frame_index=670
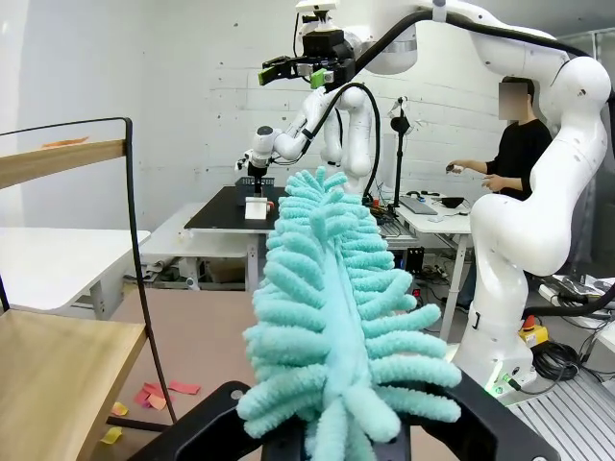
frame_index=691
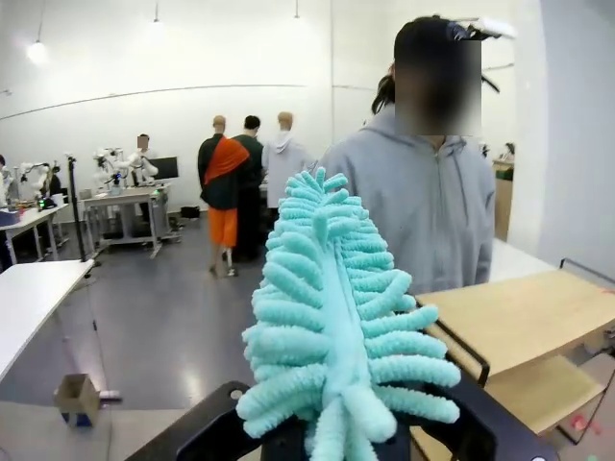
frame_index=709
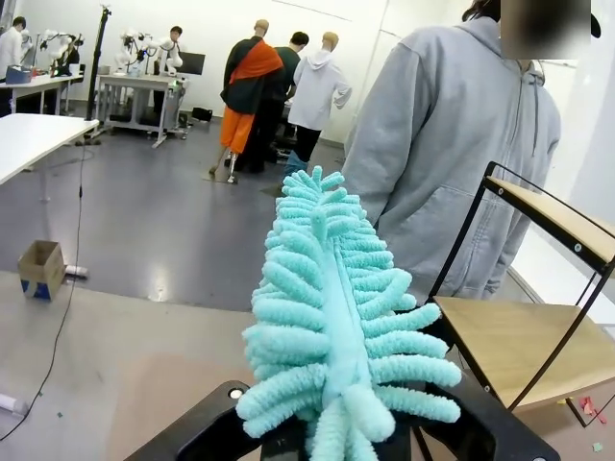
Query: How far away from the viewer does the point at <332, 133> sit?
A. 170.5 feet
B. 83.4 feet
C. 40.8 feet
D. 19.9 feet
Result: D
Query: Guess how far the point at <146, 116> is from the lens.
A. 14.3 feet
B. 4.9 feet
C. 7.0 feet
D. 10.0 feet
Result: A
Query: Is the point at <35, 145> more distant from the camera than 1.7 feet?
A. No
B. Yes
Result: B
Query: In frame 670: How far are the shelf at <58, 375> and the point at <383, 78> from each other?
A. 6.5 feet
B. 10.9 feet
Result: B
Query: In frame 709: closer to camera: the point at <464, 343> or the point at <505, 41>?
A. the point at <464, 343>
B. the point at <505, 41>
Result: A
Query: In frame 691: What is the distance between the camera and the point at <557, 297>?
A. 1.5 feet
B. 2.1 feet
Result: A
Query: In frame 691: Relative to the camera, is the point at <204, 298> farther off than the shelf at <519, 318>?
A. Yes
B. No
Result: A
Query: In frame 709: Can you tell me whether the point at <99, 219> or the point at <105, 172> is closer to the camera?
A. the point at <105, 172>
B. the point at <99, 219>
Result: B
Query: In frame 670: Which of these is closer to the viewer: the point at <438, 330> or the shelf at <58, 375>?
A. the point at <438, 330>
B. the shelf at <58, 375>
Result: B
